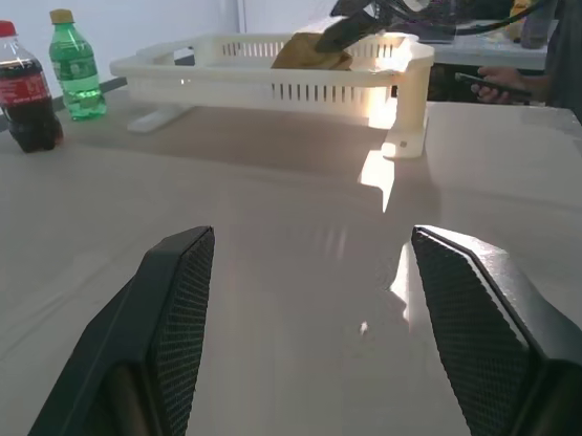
What's the camera depth reading for the spot at pixel (x=65, y=147) (cm)? A rough figure will do. Don't use digits. fifty-five centimetres
Can you estimate how far the spot at pixel (x=137, y=295) is from the spot at pixel (x=2, y=80) (cm)? A rough figure will do. Don't use digits. fifty-five centimetres
Measure how far the spot at pixel (x=57, y=123) and the spot at pixel (x=447, y=202) are from each other. Use cm. A rough figure will do. Don't use digits. fifty centimetres
